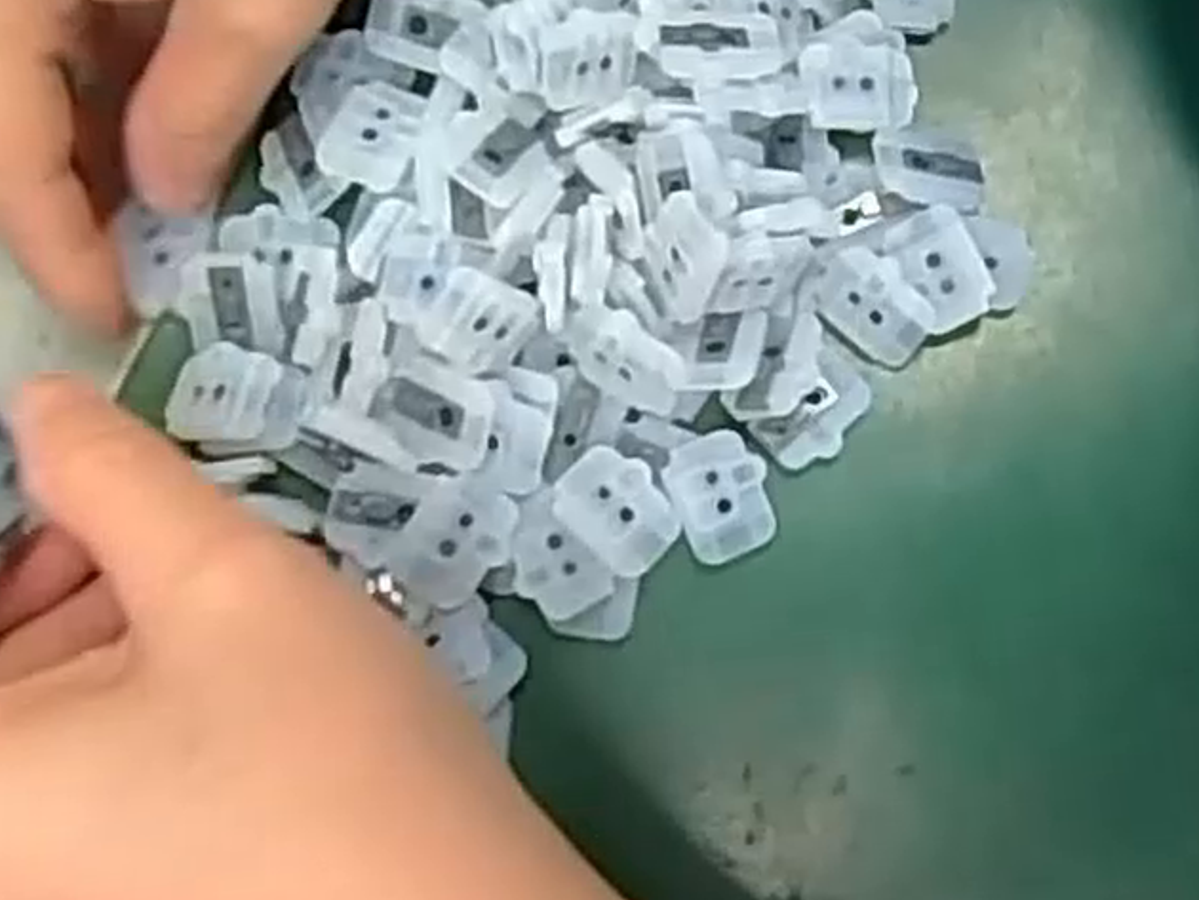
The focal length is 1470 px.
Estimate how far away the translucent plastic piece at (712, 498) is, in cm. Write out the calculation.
Edges: (693, 435), (738, 560)
Real size ≈ 2.4 cm
Apparent size = √((738 - 693)² + (560 - 435)²) = 133 px
Depth = focal length · real size / apparent size = 1470 · 2.4 / 133 = 26.5 cm
